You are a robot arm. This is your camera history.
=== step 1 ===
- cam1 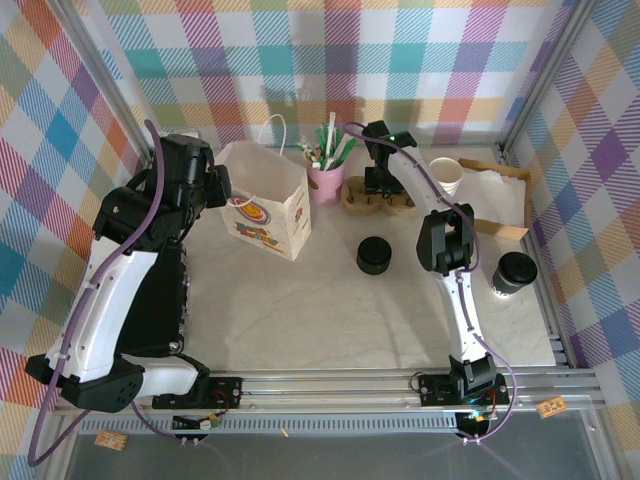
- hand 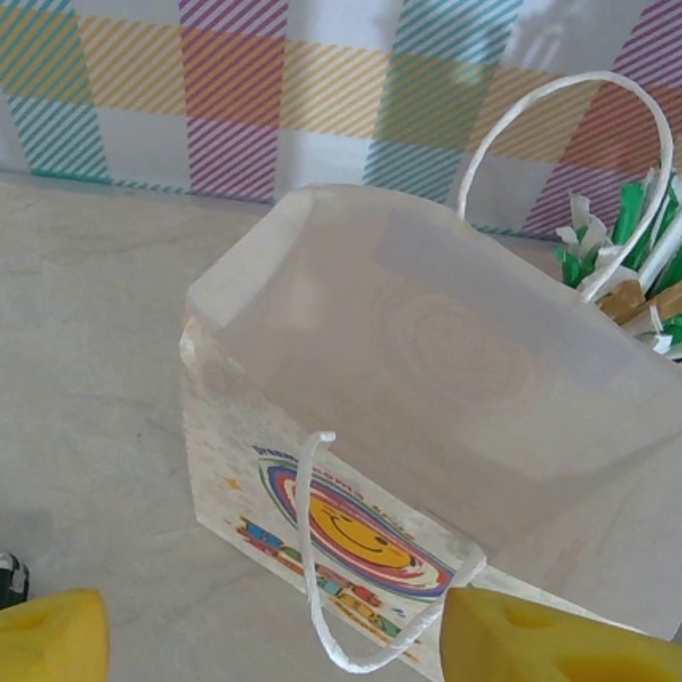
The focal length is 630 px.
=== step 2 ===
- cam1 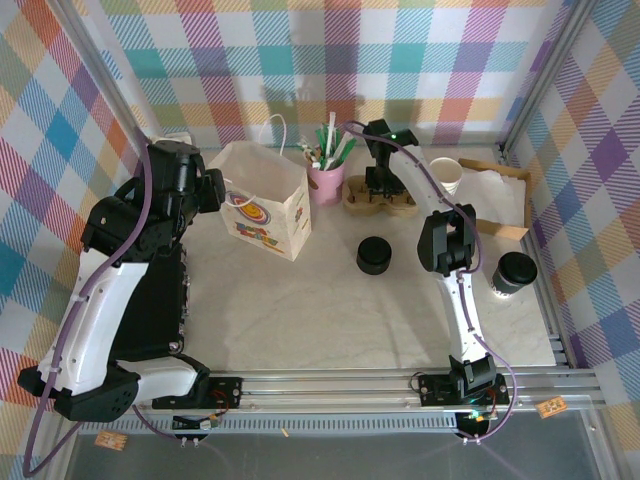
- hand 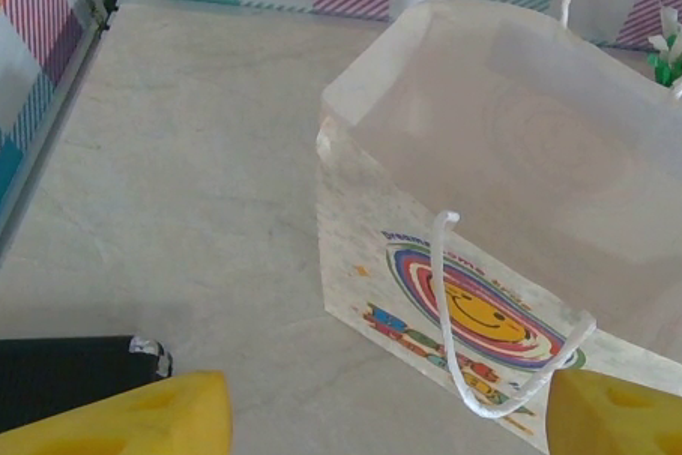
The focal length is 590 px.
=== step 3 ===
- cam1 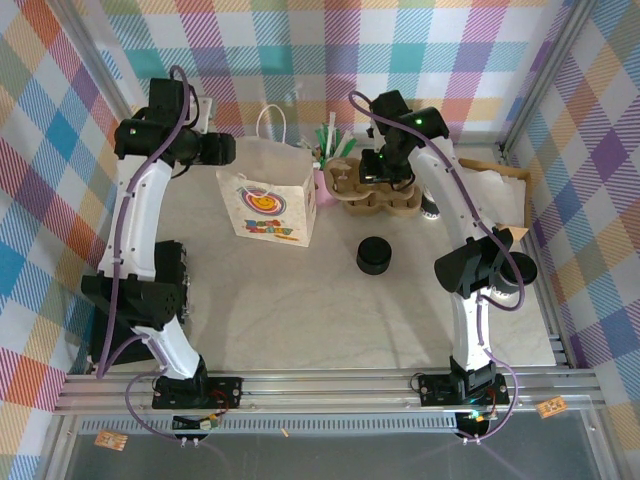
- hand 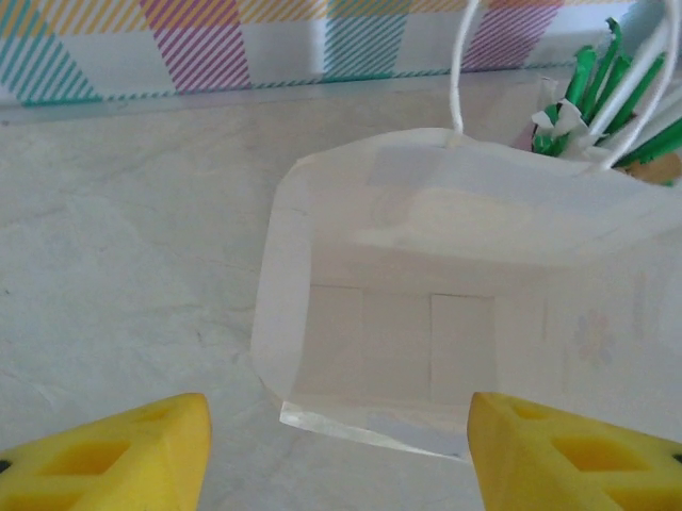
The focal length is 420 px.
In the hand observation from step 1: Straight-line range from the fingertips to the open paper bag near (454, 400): 12.3 inches.
